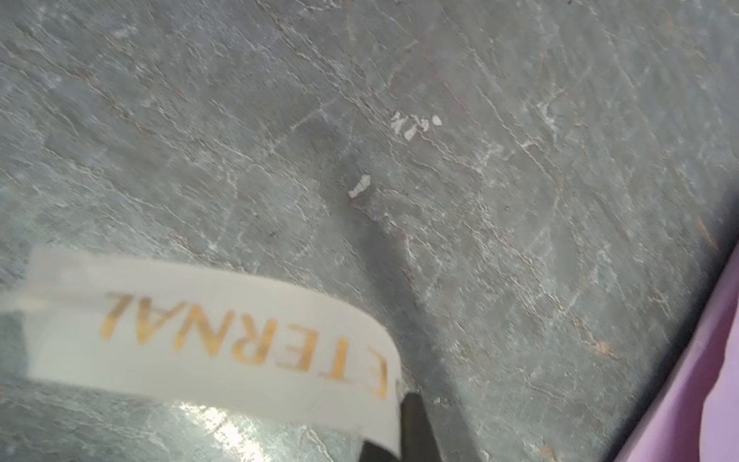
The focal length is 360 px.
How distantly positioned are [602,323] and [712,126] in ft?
0.744

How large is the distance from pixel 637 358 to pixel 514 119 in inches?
10.25

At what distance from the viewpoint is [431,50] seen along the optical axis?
239mm

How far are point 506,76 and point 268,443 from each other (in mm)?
283

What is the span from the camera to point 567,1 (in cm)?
27.0

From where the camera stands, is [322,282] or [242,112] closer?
[242,112]

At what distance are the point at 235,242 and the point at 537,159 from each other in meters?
0.226

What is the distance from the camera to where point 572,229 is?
0.300 m

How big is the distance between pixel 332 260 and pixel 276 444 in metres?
0.113

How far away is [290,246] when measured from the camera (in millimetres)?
225

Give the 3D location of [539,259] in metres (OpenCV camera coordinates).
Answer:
(0.140, 0.021, 0.292)

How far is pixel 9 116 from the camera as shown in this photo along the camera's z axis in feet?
0.580

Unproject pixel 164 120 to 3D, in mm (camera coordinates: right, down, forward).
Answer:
(-107, -55, 196)

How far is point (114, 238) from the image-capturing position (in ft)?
0.644

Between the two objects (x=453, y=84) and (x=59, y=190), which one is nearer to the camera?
(x=59, y=190)

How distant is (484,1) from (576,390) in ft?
1.031

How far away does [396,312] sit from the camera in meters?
0.255

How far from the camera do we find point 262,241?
0.721 ft

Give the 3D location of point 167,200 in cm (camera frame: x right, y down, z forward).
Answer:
(-10.7, -1.6, 20.1)

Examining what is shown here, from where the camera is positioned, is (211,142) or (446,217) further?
(446,217)

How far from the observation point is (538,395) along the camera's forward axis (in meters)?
0.310

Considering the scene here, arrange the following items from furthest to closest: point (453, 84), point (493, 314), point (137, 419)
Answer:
point (493, 314) > point (453, 84) > point (137, 419)

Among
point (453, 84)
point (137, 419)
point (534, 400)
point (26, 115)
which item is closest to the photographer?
point (26, 115)
